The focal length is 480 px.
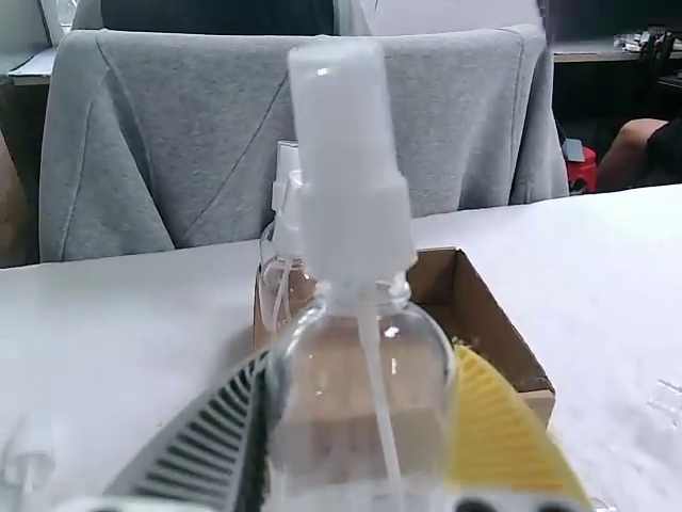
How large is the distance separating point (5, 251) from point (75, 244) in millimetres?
746

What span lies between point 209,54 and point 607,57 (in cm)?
176.5

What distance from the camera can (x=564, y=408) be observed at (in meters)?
0.314

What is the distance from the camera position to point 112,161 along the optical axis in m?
0.431

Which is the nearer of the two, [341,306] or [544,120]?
[341,306]

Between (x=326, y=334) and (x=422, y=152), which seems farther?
(x=422, y=152)

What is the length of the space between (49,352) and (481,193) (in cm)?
46.6

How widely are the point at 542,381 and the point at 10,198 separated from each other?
1.216 meters

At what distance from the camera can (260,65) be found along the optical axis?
416mm

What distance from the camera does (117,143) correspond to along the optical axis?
424 millimetres

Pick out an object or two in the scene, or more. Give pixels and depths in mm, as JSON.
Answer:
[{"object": "cardboard box", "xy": [486, 320], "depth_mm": 334}, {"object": "bottle", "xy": [356, 374], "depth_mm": 104}]

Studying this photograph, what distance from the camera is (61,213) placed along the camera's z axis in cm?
45.4

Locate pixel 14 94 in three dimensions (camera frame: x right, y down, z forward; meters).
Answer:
(-0.837, -0.412, 1.225)

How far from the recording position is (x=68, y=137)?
42.0cm

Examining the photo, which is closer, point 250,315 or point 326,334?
point 326,334

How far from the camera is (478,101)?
51.2 centimetres

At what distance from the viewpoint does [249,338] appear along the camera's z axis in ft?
1.245

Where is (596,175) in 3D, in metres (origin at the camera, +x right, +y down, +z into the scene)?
(0.809, -0.257, 1.541)
